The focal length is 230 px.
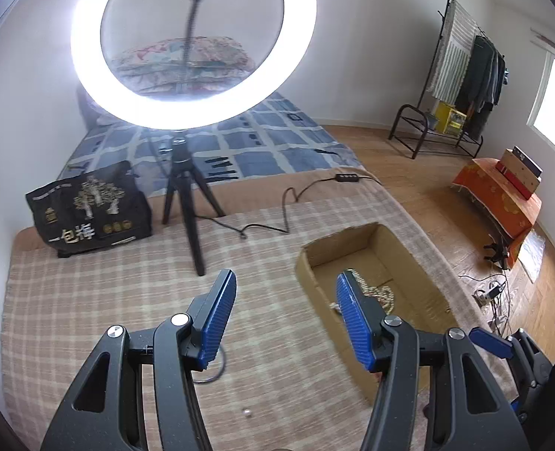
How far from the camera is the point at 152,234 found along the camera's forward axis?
1.233 feet

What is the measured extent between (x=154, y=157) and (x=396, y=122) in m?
1.86

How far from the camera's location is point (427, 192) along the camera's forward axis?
1.24m

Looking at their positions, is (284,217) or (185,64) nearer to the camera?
(185,64)

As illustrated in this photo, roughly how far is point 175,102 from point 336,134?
5.274 ft

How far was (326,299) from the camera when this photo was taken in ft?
0.87

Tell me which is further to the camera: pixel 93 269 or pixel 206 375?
pixel 93 269

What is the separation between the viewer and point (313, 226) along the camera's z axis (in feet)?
1.44

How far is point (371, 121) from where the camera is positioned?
5.988ft

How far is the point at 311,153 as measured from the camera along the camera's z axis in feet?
2.22

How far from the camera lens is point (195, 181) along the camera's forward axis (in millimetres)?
327

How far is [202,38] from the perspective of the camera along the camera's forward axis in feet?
2.23

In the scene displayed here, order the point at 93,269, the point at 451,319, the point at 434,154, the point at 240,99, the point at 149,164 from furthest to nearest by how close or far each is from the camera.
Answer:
the point at 434,154, the point at 149,164, the point at 93,269, the point at 451,319, the point at 240,99

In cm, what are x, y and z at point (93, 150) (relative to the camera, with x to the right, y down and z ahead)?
(-66.6, -26.2, 59.5)

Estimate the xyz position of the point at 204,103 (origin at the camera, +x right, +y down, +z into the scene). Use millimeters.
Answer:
(-81, -133, 218)

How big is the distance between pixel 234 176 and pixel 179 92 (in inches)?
13.43

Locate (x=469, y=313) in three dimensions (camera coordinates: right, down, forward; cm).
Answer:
(37.9, 18.1, 31.1)

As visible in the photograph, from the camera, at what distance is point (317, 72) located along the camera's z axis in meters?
1.36

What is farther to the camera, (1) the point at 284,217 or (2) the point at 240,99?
(1) the point at 284,217

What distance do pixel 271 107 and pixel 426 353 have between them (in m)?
1.09

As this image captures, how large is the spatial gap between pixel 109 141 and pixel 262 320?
81.0 cm

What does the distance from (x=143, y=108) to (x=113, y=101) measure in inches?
1.51

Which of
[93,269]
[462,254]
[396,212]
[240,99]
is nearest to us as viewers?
[240,99]
